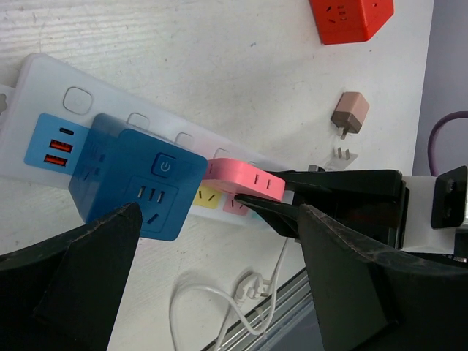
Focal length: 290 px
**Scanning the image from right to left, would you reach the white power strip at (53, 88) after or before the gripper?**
after

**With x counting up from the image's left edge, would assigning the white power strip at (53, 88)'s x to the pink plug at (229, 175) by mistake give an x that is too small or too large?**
too small

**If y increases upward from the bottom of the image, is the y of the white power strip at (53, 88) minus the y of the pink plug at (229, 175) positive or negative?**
positive

